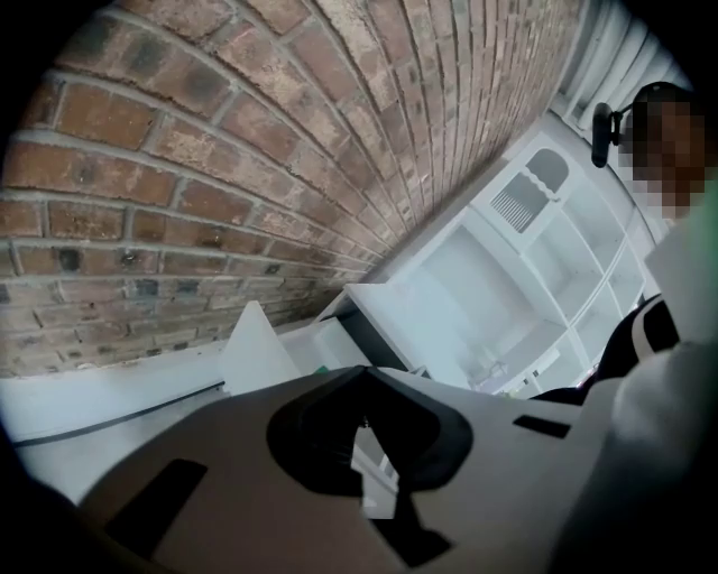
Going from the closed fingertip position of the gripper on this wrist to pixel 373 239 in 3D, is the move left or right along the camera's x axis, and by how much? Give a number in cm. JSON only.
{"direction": "right", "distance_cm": 4.0}

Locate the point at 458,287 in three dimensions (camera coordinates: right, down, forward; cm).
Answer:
(54.3, 0.3, 86.1)

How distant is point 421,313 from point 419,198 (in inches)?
23.97

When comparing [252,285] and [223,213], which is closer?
[223,213]

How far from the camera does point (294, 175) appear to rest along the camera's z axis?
0.232 metres

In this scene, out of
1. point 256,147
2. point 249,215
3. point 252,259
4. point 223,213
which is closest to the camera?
point 256,147

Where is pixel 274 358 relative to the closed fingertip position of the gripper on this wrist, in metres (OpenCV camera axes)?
(-0.116, 0.037, 0.081)

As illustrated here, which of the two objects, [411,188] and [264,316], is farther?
[411,188]

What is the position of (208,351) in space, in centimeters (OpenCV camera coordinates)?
(-48.3, 20.6, 41.2)

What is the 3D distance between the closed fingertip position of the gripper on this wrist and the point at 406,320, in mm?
528

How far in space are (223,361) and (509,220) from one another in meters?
0.986

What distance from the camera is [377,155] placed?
298mm

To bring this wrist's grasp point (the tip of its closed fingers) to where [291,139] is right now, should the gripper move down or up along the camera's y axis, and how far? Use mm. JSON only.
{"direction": "up", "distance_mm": 257}

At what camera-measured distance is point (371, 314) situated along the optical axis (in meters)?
0.412

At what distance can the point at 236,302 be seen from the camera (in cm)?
37.3

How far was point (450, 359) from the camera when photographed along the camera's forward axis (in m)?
0.694

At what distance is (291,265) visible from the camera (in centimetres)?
42.0

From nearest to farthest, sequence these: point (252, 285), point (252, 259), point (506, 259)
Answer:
point (252, 259) < point (252, 285) < point (506, 259)

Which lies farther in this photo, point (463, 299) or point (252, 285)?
point (463, 299)

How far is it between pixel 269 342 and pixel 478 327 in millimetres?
1004

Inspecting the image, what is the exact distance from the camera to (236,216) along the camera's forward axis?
0.720ft

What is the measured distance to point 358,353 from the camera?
1.577 feet

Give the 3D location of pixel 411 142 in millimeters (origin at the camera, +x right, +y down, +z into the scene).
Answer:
(118, -335, 314)

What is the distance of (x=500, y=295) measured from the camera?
766 millimetres

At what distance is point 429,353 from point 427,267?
0.545 metres

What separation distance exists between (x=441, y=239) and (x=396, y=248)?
23.7cm

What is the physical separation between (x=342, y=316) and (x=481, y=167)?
1.071 m
